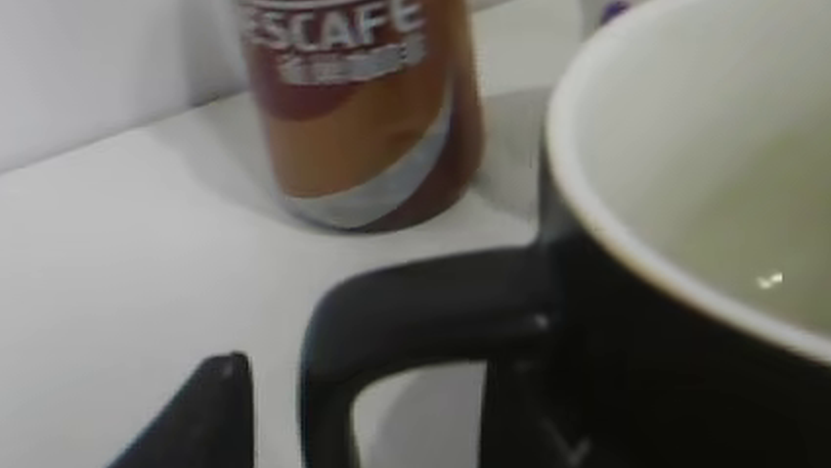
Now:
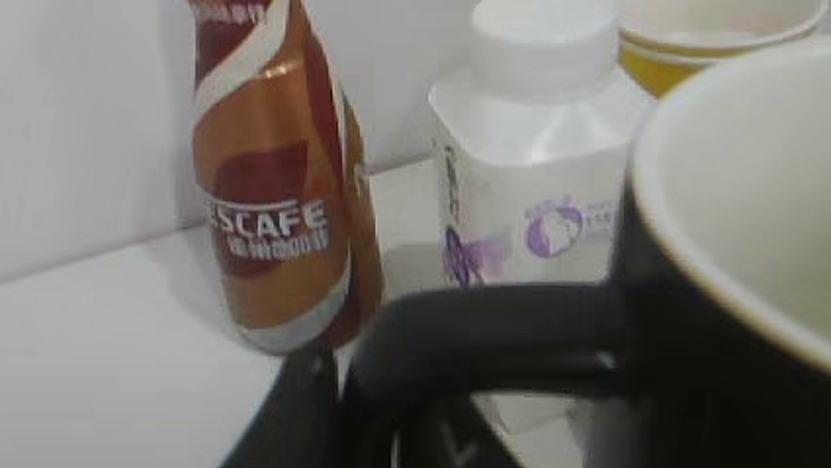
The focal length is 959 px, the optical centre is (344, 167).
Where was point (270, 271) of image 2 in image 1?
[342, 103]
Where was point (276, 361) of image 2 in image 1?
[345, 242]
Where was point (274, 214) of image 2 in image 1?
[349, 11]
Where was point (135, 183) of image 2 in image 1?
[129, 42]
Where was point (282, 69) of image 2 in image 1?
out of view
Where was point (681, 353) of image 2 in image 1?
on the gripper
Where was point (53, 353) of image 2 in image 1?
[38, 259]
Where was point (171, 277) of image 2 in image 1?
[187, 159]
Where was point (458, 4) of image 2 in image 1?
out of view
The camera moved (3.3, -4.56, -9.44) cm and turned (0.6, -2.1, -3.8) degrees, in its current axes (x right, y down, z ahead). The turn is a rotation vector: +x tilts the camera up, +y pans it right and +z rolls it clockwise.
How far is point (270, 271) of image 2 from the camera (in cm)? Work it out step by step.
Same point in image 1: (342, 103)
Lens distortion: small
With the camera's turn undone = (342, 103) rotated by (-0.6, 2.1, 3.8) degrees = (381, 114)
Shift in y = 114 − 271 = -157 px
Pixels from centre = 114 − 167 = -53 px
Depth = (focal length × move down − pixels from centre × move ahead) / shift = (959 × (-4.56) − (-53) × (-9.44)) / (-157) = (-4373.04 − 500.32) / (-157) = -4873.36 / (-157) = 31.0 cm
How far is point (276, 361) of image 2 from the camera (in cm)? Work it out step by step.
Same point in image 1: (345, 242)
Lens distortion: small
With the camera's turn undone = (345, 242) rotated by (-0.6, 2.1, 3.8) degrees = (375, 253)
Shift in y = 253 − 361 = -108 px
Pixels from centre = 253 − 167 = 86 px
Depth = (focal length × move down − pixels from centre × move ahead) / shift = (959 × (-4.56) − 86 × (-9.44)) / (-108) = (-4373.04 − (-811.84)) / (-108) = -3561.2 / (-108) = 33.0 cm
